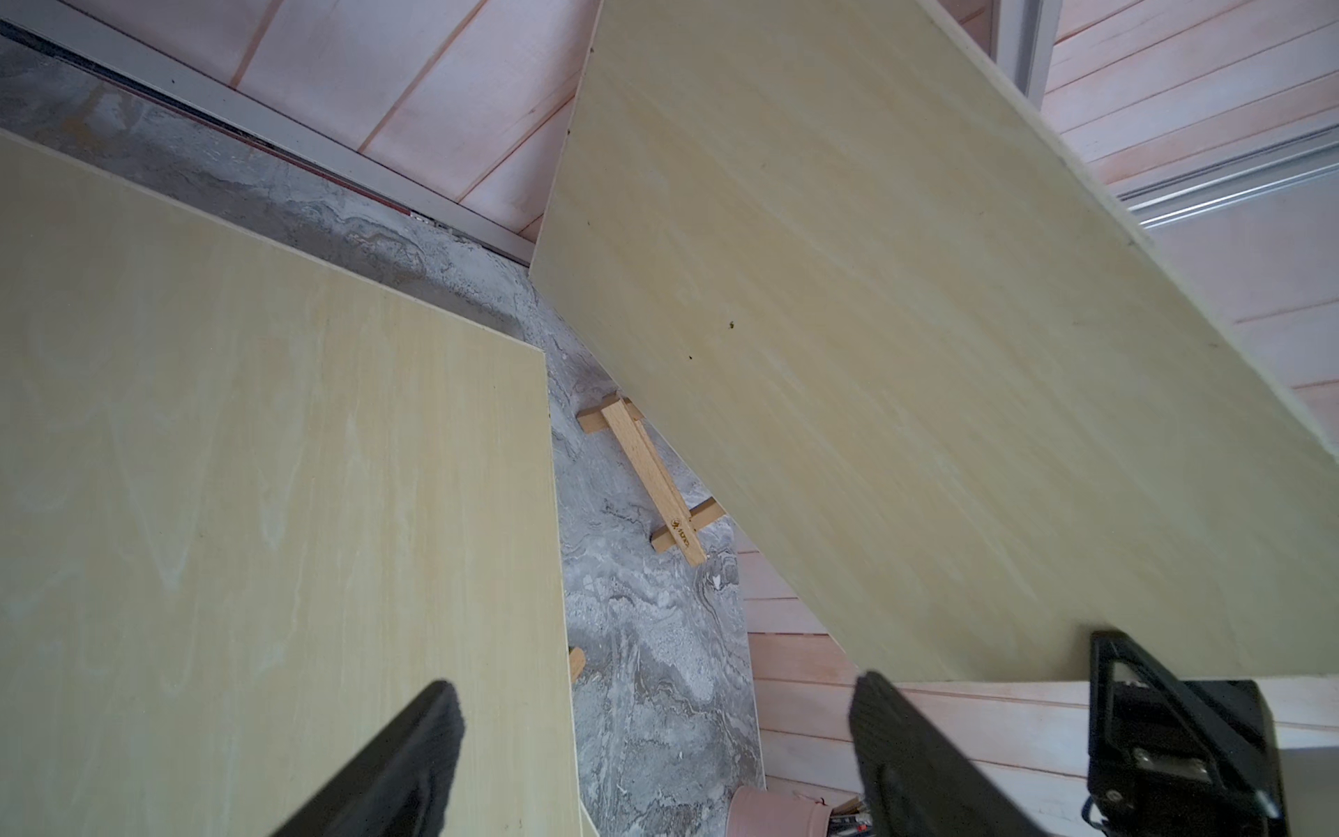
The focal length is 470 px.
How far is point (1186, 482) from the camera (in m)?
0.193
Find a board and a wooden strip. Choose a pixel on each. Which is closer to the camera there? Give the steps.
Board: pixel (839, 263), depth ≈ 23.7 cm
Wooden strip: pixel (630, 434), depth ≈ 46.5 cm
Comparison: 23.7 < 46.5
Answer: board
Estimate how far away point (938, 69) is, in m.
0.175
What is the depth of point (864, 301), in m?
0.238
